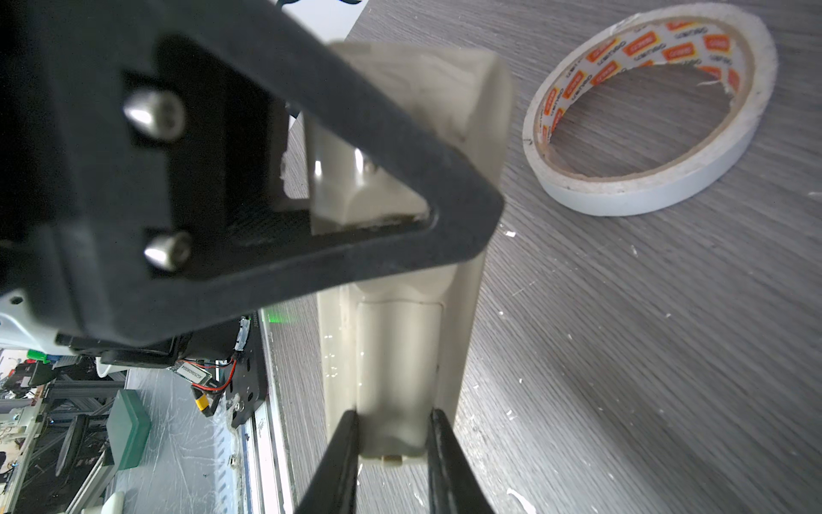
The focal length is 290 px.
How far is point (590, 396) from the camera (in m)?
0.135
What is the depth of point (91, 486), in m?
0.564
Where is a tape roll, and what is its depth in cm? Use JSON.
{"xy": [709, 36], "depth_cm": 12.9}
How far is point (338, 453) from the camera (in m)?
0.073
